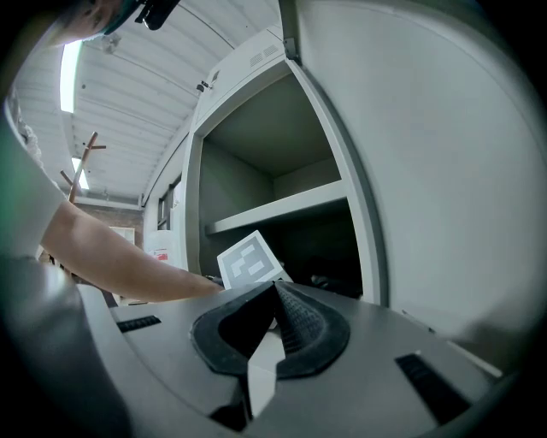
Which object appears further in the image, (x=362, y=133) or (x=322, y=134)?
(x=322, y=134)

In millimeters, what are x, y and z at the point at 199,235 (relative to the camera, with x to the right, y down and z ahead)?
(-145, 35, 229)

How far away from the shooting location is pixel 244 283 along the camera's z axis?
121mm

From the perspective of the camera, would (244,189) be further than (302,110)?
Yes

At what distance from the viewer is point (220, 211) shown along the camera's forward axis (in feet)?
0.948

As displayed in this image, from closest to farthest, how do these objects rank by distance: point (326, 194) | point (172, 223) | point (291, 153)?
point (326, 194) < point (291, 153) < point (172, 223)

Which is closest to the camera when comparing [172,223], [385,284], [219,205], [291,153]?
[385,284]

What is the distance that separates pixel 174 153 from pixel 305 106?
2.313m

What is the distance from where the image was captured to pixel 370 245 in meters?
0.068

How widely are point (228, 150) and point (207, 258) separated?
0.981 feet

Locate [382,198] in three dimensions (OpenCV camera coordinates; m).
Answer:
(0.071, -0.013, 0.070)

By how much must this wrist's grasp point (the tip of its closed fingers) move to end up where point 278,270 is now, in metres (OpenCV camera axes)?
(0.010, -0.002, 0.013)

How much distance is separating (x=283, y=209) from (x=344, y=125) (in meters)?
0.117

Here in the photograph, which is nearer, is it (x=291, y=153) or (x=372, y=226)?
(x=372, y=226)

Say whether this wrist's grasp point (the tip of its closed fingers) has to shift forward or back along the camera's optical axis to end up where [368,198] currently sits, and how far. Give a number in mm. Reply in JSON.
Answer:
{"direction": "back", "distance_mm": 31}

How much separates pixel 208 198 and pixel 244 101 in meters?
0.212

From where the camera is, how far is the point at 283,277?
0.394 feet

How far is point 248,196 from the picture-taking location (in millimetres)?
408

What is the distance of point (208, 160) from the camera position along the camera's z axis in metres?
0.282

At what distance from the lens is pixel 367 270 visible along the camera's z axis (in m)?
0.068

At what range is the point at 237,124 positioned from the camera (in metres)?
0.250

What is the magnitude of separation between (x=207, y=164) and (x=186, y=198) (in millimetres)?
111

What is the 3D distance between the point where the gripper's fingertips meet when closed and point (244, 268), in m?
0.037

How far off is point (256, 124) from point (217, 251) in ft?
0.979

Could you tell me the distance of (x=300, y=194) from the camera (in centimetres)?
16.0

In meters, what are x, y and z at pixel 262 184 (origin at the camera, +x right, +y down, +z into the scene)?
(-0.048, -0.135, 0.510)

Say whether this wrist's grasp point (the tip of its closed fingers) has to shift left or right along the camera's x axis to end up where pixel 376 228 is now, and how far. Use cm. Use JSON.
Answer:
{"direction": "right", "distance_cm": 7.3}
